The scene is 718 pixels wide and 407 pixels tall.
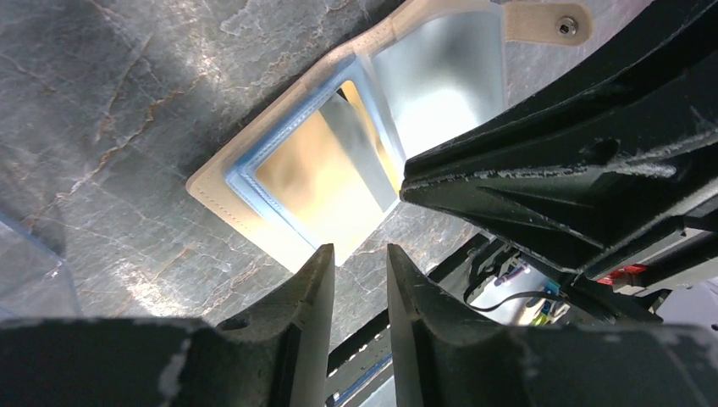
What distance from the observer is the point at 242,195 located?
0.145 meters

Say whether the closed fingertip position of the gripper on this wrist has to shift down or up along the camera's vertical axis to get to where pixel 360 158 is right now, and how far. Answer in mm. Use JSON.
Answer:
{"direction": "up", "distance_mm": 40}

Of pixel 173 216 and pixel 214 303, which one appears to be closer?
pixel 173 216

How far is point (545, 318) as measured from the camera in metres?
0.731

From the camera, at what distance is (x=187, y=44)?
4.36 inches

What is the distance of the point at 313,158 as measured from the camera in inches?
6.12

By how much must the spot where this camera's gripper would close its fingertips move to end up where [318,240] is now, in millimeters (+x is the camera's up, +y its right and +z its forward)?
(0, -22, 41)

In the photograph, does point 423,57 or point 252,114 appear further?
point 423,57

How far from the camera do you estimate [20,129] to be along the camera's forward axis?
0.097 m

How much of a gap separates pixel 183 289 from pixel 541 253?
0.509 ft

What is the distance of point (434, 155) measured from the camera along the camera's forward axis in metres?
0.153

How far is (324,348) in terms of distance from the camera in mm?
107

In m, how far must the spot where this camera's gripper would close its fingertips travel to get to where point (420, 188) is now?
0.036

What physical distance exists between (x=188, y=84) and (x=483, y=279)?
0.368 metres

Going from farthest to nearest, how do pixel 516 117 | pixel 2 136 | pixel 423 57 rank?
pixel 423 57
pixel 516 117
pixel 2 136

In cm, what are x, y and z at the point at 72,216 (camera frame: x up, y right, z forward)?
(-0.4, -9.4, 11.6)

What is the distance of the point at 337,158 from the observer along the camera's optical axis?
0.165 metres

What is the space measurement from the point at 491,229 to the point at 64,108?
154 mm

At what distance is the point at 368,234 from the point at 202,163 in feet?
0.354

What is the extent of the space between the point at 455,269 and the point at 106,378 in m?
0.363

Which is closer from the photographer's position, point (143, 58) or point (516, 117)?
point (143, 58)

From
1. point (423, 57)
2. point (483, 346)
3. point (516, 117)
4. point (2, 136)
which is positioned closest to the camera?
point (483, 346)

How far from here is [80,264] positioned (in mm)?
126

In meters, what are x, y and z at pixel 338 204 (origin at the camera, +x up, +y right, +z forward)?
(0.000, -0.013, 0.184)

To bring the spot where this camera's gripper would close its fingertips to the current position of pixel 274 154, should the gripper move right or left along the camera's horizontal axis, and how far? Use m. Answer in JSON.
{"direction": "left", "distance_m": 0.033}

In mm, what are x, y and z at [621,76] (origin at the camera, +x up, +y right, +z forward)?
(37, 74, 105)

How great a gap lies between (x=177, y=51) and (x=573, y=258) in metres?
0.162
